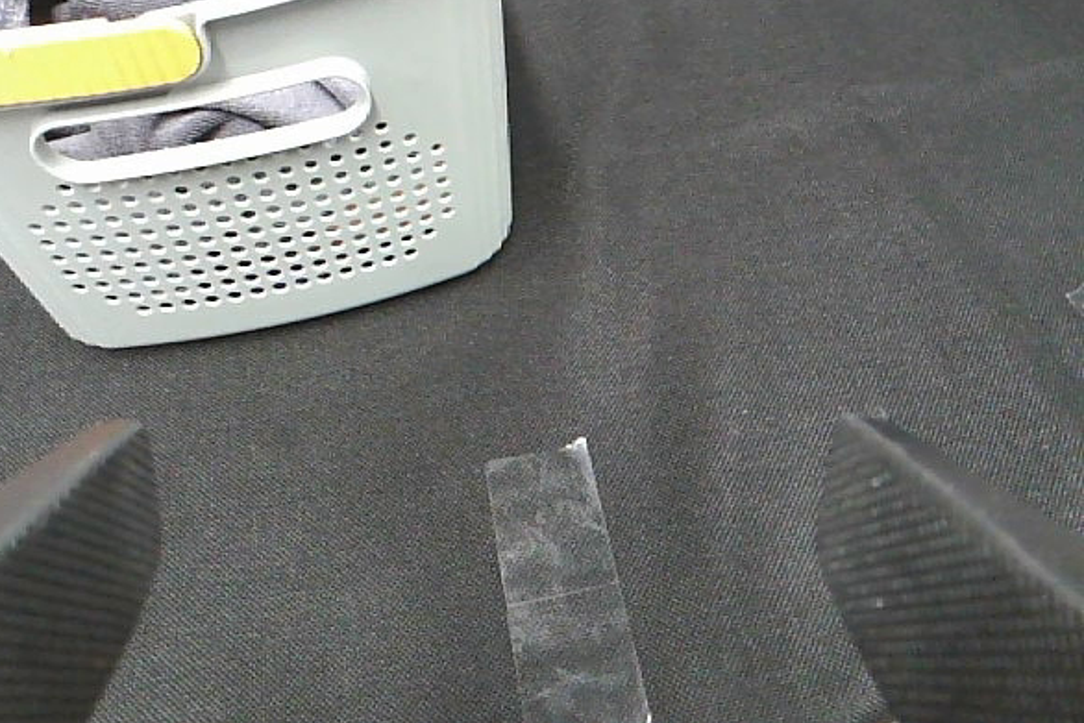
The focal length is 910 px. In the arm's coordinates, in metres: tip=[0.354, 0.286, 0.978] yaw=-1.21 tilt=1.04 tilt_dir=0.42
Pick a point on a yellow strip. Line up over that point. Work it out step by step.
Yellow strip: pixel (91, 58)
Where the gripper would land: below the picture
Offset right in the picture ≈ -0.132 m
Offset up in the picture ≈ 0.181 m
Picture right, in the arm's axes = (cos(yaw), sin(yaw)) = (cos(-1.21), sin(-1.21)) = (0.353, -0.936)
Picture up, in the arm's axes = (-sin(yaw), cos(yaw)) = (0.936, 0.353)
Move = offset right × picture right + offset up × picture up = -0.132 × (0.353, -0.936) + 0.181 × (0.936, 0.353) = (0.123, 0.187) m
Target = tip + move = (0.354, 0.286) + (0.123, 0.187) = (0.477, 0.473) m
Distance to move = √(0.123² + 0.187²) = 0.224 m
Lined up to begin with (within 0.02 m)? 0.224 ≥ 0.02, so no
